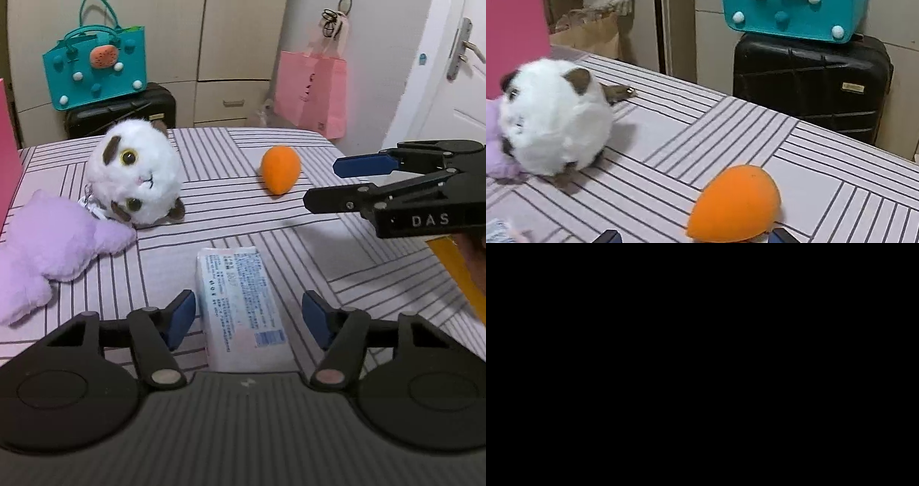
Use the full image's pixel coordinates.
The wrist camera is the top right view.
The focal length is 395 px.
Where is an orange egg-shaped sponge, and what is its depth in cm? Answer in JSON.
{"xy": [734, 204], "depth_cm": 19.8}
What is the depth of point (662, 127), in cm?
30.8
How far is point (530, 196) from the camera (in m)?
0.244
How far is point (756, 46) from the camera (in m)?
0.827
